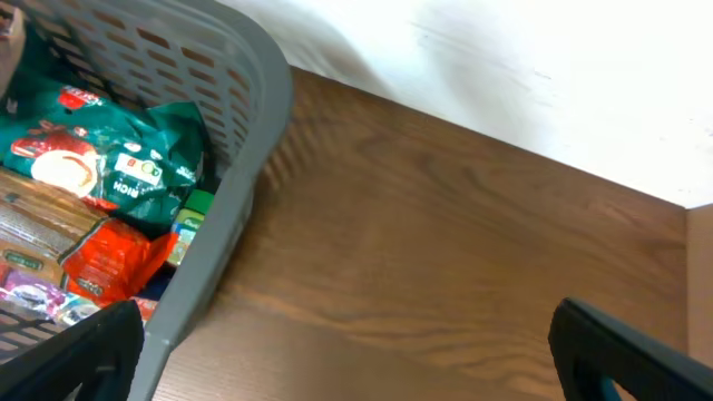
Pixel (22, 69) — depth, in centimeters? 31.6
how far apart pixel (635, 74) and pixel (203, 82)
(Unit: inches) 17.7
